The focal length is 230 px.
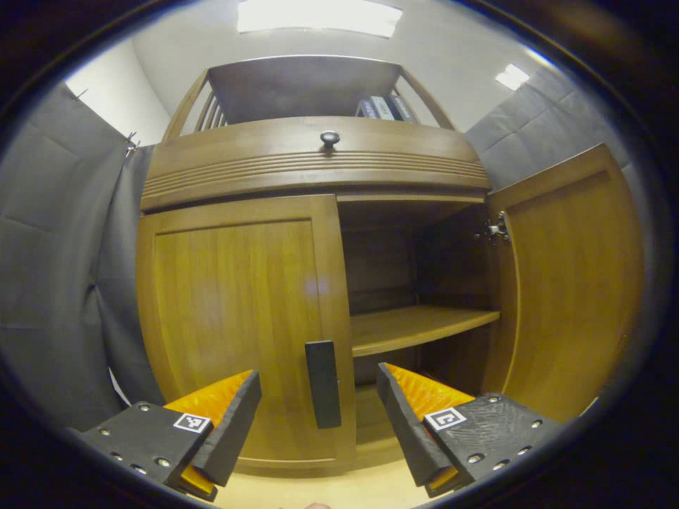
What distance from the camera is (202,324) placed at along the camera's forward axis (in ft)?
0.503

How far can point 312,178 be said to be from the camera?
7.30 inches

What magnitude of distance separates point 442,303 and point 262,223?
0.311 m

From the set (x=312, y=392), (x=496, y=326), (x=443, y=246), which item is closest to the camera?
(x=312, y=392)

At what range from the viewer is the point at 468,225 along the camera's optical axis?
262mm

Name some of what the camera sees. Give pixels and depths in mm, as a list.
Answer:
- shelf (414, 326): 233 mm

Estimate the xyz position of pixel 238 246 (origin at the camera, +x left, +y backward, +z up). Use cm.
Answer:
(8.1, -16.9, 0.8)

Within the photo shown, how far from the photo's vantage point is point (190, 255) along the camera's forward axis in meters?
0.160

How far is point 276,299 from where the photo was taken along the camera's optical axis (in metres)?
0.168

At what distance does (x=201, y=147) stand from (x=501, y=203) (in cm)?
32.7

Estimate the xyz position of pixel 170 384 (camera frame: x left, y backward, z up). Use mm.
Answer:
(155, -134, -140)

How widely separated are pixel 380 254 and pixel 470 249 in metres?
0.189

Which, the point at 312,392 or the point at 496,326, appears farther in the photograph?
the point at 496,326

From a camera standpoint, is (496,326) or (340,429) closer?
(340,429)

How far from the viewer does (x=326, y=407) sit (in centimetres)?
14.6

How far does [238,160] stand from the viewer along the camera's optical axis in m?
0.180

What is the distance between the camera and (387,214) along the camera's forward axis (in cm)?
26.6

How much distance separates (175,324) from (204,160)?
17.6 centimetres
